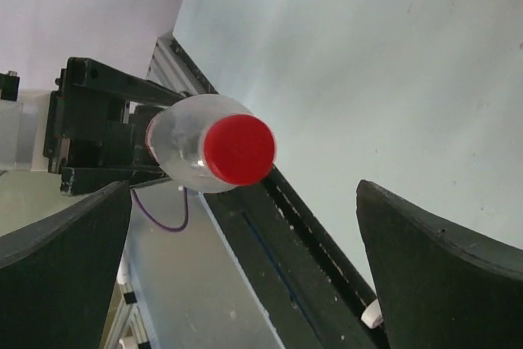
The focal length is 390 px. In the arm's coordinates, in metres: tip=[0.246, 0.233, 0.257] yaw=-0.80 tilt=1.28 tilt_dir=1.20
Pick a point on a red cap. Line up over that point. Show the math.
Red cap: pixel (238, 142)
Going straight down, the gripper lands at: (506, 193)
Offset right in the image ≈ -0.009 m
Offset up in the image ≈ 0.018 m
Image right, in the arm's axes = (cos(yaw), sin(yaw)) = (cos(-0.80), sin(-0.80)) = (0.697, -0.717)
Image up, in the arm's axes = (-sin(yaw), cos(yaw)) = (0.717, 0.697)
Move = offset right × image right + offset up × image up = -0.009 × (0.697, -0.717) + 0.018 × (0.717, 0.697) = (0.007, 0.019) m
New position = tip + move = (0.246, 0.233) + (0.007, 0.019) = (0.253, 0.252) m
Length of the move = √(0.007² + 0.019²) = 0.02025 m
Lined up before the move (within 0.02 m)? 0.02025 ≥ 0.02, so no
